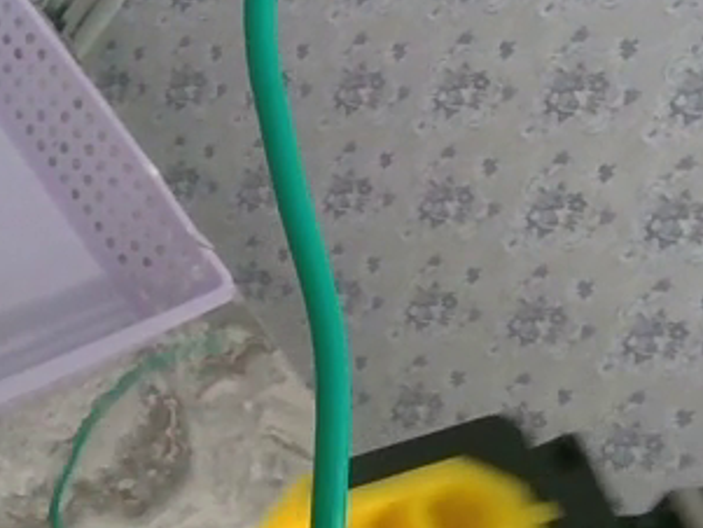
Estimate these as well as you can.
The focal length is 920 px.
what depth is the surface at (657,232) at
approximately 65.7 centimeters
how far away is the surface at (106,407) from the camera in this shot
approximately 57.5 centimeters
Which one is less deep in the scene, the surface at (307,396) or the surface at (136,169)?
the surface at (136,169)
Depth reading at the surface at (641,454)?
approximately 68.9 centimeters
